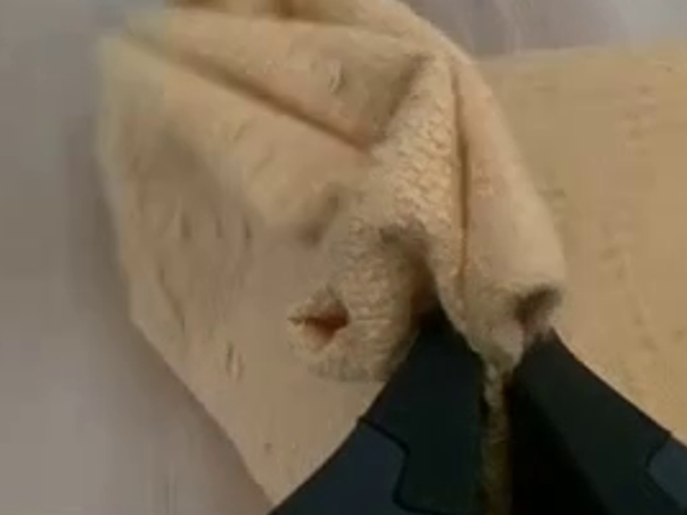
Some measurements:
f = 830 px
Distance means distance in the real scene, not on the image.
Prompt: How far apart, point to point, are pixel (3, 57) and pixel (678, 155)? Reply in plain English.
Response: From pixel (3, 57) to pixel (678, 155) it is 186 mm.

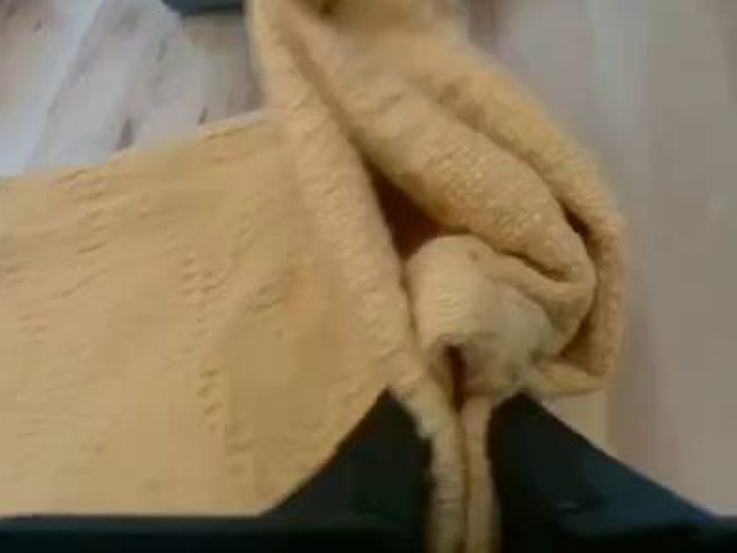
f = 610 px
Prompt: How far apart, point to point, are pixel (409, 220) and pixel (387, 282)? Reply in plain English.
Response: From pixel (409, 220) to pixel (387, 282) it is 15 mm.

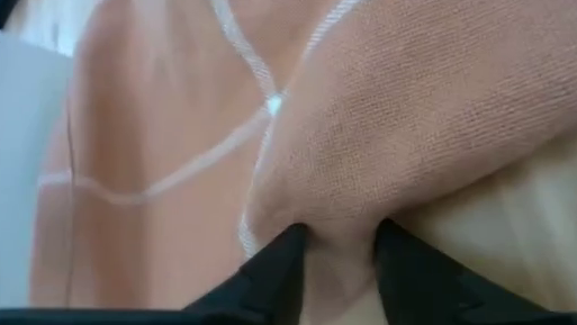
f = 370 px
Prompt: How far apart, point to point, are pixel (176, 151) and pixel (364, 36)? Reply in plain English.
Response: From pixel (176, 151) to pixel (364, 36) it is 126 mm.

